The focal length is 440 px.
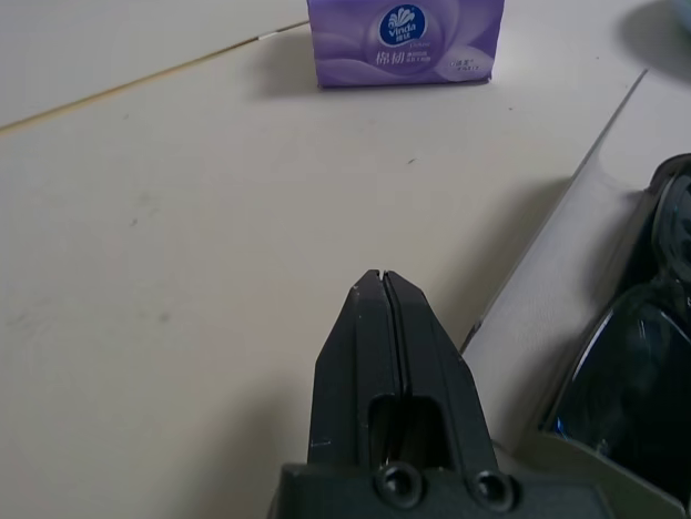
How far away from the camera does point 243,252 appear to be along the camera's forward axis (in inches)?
8.19

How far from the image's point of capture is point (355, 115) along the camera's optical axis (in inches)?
10.76

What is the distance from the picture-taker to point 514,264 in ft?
0.602

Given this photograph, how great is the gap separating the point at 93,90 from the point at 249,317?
27.1 cm

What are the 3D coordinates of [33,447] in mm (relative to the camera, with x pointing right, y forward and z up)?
(-115, 158, -69)

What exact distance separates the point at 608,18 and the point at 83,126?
0.381 m

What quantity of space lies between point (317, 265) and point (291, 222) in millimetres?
33

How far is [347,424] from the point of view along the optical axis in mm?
79

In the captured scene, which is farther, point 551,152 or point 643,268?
point 551,152

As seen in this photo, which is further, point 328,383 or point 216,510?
point 216,510

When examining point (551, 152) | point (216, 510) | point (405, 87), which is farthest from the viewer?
point (405, 87)

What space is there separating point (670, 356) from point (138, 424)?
0.590 ft

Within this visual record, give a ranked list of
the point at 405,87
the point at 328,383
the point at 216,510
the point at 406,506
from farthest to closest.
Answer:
the point at 405,87 > the point at 216,510 > the point at 328,383 > the point at 406,506

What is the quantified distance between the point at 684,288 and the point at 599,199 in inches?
2.70

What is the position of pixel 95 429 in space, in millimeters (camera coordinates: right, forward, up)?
(-93, 159, -63)

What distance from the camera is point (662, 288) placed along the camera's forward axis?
145 mm

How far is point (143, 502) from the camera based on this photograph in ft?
0.462

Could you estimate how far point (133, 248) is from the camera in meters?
0.219

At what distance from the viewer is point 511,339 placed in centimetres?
16.1

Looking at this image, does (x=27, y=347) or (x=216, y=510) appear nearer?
(x=216, y=510)

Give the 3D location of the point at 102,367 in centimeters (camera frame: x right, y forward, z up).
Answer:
(-9.9, 17.6, -4.4)

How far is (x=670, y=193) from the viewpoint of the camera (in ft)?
0.564

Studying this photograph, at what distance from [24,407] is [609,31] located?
0.399m
